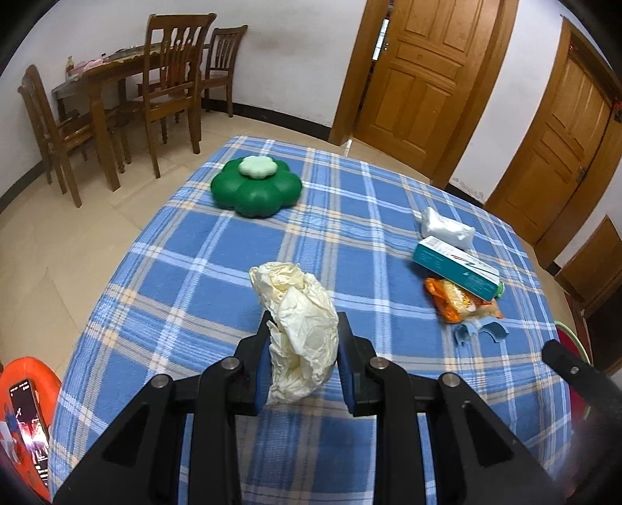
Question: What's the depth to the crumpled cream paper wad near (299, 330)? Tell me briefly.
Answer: Its depth is about 9.2 centimeters.

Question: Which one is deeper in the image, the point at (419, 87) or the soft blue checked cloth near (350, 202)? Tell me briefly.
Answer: The point at (419, 87) sits farther back.

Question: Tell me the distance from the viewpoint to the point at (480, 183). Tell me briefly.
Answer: Around 137.5 centimeters.

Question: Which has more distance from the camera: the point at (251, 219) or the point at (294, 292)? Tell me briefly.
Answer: My answer is the point at (251, 219).

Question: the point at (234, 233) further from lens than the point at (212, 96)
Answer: nope

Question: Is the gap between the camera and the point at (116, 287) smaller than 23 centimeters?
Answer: yep

